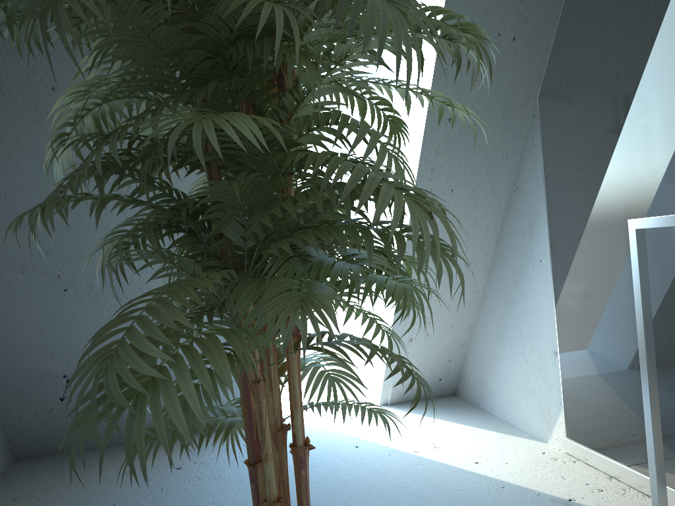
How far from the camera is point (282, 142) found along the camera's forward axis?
0.81 m

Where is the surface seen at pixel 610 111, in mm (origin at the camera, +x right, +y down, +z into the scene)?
(863, -450, 1850)

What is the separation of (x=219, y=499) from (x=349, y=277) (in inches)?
57.2

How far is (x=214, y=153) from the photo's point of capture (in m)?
1.14

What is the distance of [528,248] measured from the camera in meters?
2.38

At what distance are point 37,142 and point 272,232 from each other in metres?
1.27

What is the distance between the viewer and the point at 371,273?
0.96 meters

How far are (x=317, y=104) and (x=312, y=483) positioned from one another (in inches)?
60.4

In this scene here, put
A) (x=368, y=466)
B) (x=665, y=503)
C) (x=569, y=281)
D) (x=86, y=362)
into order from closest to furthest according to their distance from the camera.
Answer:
1. (x=86, y=362)
2. (x=665, y=503)
3. (x=569, y=281)
4. (x=368, y=466)

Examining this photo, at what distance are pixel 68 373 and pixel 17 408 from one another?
0.30 m

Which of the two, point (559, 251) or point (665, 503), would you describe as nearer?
point (665, 503)

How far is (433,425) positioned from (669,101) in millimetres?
1704

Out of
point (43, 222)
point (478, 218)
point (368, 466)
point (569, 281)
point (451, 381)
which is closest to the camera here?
point (43, 222)

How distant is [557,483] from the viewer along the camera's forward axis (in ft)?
6.44

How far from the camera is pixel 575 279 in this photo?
210cm

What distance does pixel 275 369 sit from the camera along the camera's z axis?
1128 mm

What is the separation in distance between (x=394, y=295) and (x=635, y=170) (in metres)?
0.92

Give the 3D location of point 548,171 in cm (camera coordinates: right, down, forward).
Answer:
(79, -31, 220)

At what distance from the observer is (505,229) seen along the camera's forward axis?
2.55 metres

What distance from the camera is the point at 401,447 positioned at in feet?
8.06

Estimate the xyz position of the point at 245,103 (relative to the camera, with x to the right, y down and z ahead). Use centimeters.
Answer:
(-17, -28, 111)

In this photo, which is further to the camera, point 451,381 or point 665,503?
point 451,381
